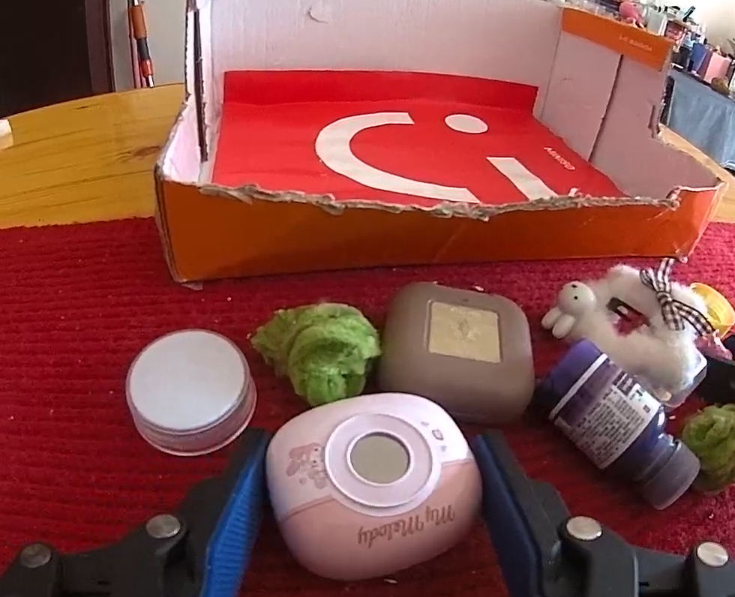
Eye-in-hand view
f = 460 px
Estimate depth: the point at (247,505). I need it in cm.
=> about 9.0 cm
Estimate depth: the white plush bear at (650,328). I need it in cm.
=> about 13.9 cm
Estimate depth: the purple bottle at (616,418). I need it in cm.
=> about 11.2 cm
Estimate depth: the brown square case at (459,351). I need it in cm.
=> about 13.2 cm
Estimate depth: the green knitted scrunchie at (316,351). I need it in cm.
=> about 12.2 cm
Estimate depth: the point at (301,483). I need it in cm.
=> about 9.3 cm
What's the distance to the round white-lidded tin at (190,392) from the camera position? I need it in cm.
=> about 12.1 cm
Compute the norm of the vector from the green knitted scrunchie at (316,351) to the round white-lidded tin at (190,392). I need it in cm.
=> about 3.8 cm
